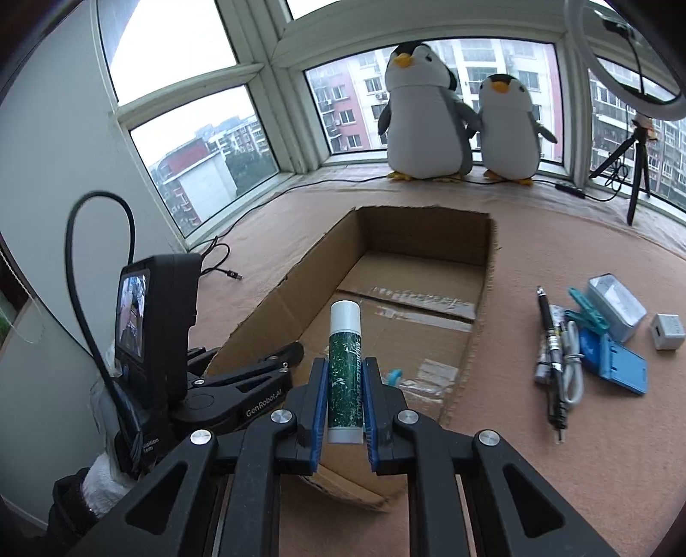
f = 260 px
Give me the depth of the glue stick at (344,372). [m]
That's 0.114 metres.
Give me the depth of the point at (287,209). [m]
That's 0.537 metres.
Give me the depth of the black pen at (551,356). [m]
That's 0.156 metres.
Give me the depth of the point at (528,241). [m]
That's 0.276 metres.
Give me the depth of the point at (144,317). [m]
That's 0.097 metres.
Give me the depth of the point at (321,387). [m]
That's 0.100 metres.
